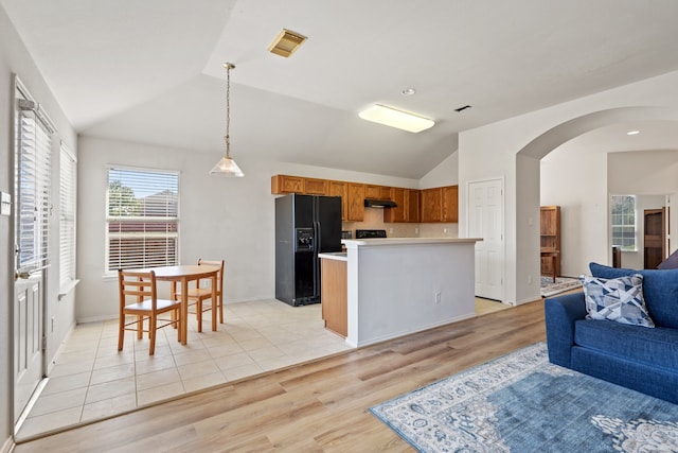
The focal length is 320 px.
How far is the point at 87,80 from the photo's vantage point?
2.72 meters

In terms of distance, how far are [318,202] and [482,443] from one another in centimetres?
406

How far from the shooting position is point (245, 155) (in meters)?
5.39

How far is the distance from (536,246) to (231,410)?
510 centimetres

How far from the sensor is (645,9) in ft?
8.13

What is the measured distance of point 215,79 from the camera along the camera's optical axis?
3.76 m

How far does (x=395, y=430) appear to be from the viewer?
6.32 feet

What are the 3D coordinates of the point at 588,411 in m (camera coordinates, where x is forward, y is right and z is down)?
(2.08, 1.62, 1.19)

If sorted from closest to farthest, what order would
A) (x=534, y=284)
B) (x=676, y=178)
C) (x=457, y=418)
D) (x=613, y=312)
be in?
(x=457, y=418)
(x=613, y=312)
(x=534, y=284)
(x=676, y=178)

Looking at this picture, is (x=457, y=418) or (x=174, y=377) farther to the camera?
(x=174, y=377)

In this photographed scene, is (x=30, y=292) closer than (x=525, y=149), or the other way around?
(x=30, y=292)

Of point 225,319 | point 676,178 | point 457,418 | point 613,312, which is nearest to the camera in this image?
point 457,418

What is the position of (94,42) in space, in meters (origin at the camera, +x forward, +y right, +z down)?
(2.20, -1.67, -1.26)

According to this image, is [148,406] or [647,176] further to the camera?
[647,176]

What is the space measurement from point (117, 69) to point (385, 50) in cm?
235

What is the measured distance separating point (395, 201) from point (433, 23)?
186 inches

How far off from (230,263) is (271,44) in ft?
11.4

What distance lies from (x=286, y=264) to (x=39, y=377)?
3213mm

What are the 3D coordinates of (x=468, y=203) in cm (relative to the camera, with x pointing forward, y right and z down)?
(556, 225, -40)

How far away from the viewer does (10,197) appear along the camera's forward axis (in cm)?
183

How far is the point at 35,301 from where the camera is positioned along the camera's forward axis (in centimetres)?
238

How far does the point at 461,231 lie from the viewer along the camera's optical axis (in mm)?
5738

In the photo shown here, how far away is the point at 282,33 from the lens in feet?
9.05
